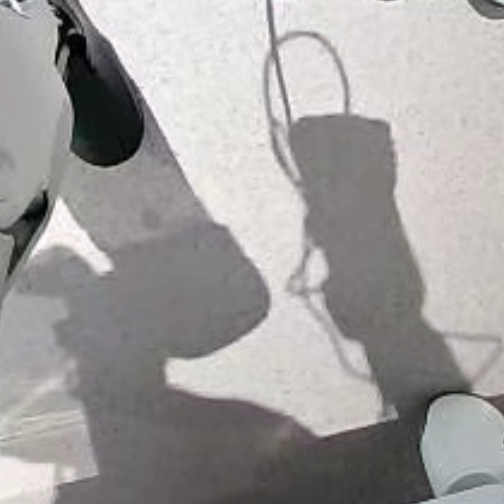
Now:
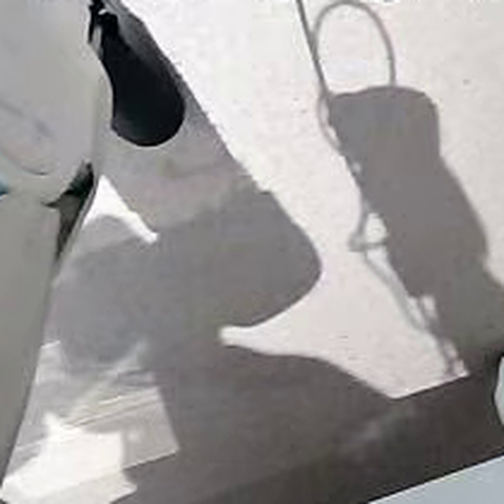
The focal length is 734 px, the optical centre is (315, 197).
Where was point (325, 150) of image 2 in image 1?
[278, 182]
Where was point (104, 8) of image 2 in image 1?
[73, 28]
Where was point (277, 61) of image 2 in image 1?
[237, 90]
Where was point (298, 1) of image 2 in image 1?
[264, 41]
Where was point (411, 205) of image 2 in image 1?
[357, 241]
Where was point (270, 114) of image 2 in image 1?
[226, 146]
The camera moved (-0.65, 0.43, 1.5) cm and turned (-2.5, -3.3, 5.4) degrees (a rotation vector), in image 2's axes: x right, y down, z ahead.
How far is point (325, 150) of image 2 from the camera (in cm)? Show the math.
In image 1: (278, 182)
Lens distortion: small
With the camera's turn undone = (278, 182) rotated by (2.5, 3.3, -5.4) degrees = (317, 152)
Shift in x = 317 - 325 = -8 px, too small to triangulate
Estimated depth ≈ 61.5 cm
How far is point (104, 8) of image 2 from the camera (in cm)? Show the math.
In image 1: (73, 28)
Lens distortion: small
With the camera's turn undone = (73, 28) rotated by (2.5, 3.3, -5.4) degrees = (101, 19)
Shift in y = 19 - 8 = 11 px
Pixels from centre = 19 - 197 = -178 px
Depth = (focal length * move down - pixels from centre * move ahead) / shift = (734 * 0.43 - (-178) * 1.5) / 11 = (315.62 - (-267)) / 11 = 582.62 / 11 = 53.0 cm
